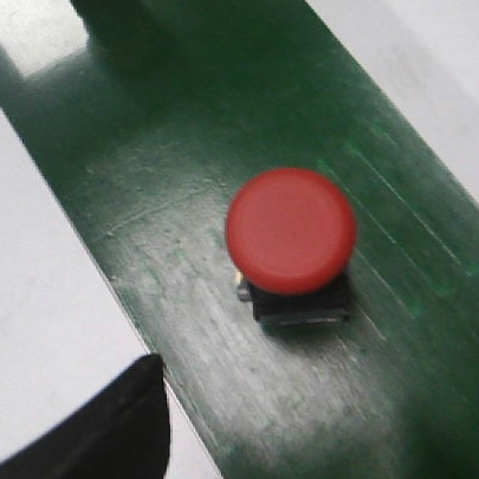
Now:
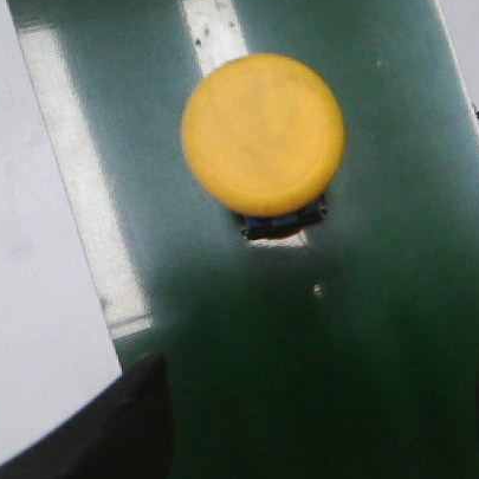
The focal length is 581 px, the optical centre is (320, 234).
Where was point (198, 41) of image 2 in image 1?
hidden
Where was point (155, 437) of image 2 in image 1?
on the gripper
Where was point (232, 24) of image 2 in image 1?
hidden
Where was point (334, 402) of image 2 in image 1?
out of view
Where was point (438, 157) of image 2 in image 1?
out of view
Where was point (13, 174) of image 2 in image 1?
hidden
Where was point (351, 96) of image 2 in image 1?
[432, 293]
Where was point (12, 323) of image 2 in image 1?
out of view
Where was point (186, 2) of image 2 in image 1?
hidden
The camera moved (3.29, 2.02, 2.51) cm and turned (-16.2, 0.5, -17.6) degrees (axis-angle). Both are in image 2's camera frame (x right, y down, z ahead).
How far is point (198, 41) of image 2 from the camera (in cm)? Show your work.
In image 1: hidden, so can't triangulate
Depth by eye ~ 20.9 cm
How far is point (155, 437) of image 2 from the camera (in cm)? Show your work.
In image 1: it moves with the camera, so can't triangulate
Depth by eye ~ 10.3 cm
